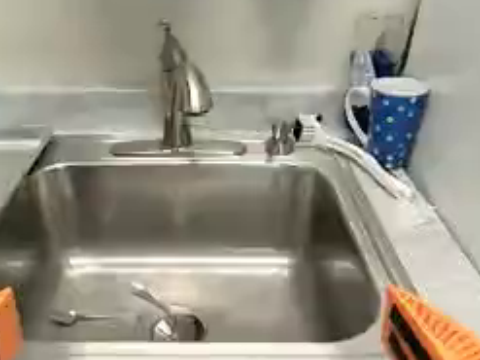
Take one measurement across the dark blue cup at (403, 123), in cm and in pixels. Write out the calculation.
Physical span ≈ 7.3 cm
Edges: (373, 121), (421, 125)
Span in the image = √((421 - 373)² + (125 - 121)²) = 48 px
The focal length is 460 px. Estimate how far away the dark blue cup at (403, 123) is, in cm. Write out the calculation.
Depth = focal length · physical span / span in the image = 460 · 7.3 / 48 = 70.0 cm
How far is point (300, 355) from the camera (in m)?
0.471
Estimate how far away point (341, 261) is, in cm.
65.7
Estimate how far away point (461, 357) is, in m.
0.133
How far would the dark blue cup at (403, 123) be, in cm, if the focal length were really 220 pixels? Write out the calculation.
Depth = focal length · physical span / span in the image = 220 · 7.3 / 48 = 33.5 cm
